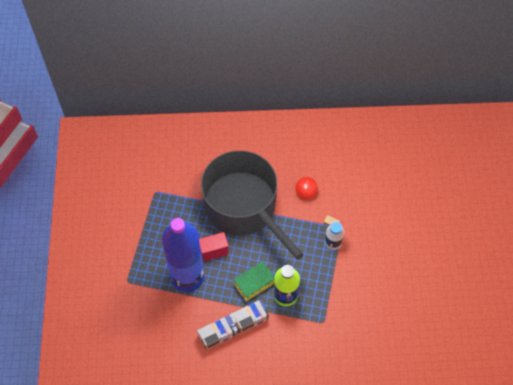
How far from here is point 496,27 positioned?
2.245 m

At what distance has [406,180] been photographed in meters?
2.325

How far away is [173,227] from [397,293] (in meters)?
0.637

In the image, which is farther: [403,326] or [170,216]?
[170,216]

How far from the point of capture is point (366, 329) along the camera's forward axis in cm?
212.3

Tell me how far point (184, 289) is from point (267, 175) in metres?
0.383

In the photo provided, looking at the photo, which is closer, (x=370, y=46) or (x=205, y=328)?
(x=205, y=328)

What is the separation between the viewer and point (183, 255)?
6.447 ft

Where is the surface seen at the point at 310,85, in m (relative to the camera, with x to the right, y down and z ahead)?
(0.157, -0.311, 2.445)

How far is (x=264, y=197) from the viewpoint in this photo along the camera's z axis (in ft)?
7.526

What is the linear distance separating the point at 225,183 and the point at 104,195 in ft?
1.094

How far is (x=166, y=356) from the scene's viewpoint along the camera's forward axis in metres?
2.091

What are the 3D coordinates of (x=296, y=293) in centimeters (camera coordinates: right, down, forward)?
(9.9, 25.1, 209.9)

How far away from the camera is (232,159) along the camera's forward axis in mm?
2265

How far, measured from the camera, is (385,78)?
2428mm

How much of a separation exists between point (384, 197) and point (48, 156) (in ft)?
5.478

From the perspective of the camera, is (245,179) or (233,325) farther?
(245,179)
